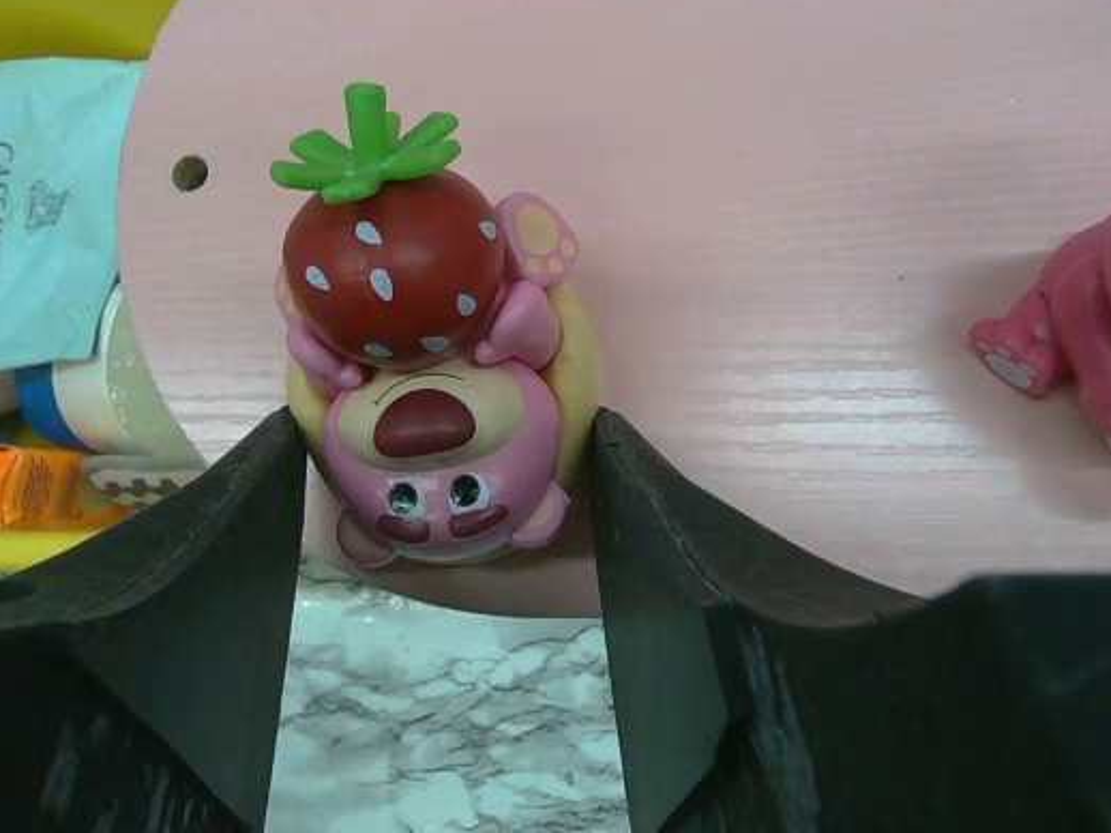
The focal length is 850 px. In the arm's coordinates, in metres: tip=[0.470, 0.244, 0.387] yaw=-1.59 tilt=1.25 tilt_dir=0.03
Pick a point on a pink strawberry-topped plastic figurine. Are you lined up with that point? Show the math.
Pink strawberry-topped plastic figurine: pixel (425, 351)
Spot straight below the gripper: (449, 433)
Gap right in the picture ~ 0.003 m
Gap up in the picture ~ 0.004 m
Picture right, in the arm's axes = (cos(yaw), sin(yaw)) = (cos(-1.59), sin(-1.59)) = (-0.019, -1.000)
Picture up, in the arm's axes = (-sin(yaw), cos(yaw)) = (1.000, -0.019)
Move = gap right * picture right + gap up * picture up = 0.003 * (-0.019, -1.000) + 0.004 * (1.000, -0.019) = (0.004, -0.003) m
Goal = tip + move = (0.470, 0.244) + (0.004, -0.003) = (0.474, 0.241) m
Length of the move = sqrt(0.004**2 + (-0.003)**2) = 0.005 m
Lined up (within 0.02 m)? 0.005 < 0.02, so yes
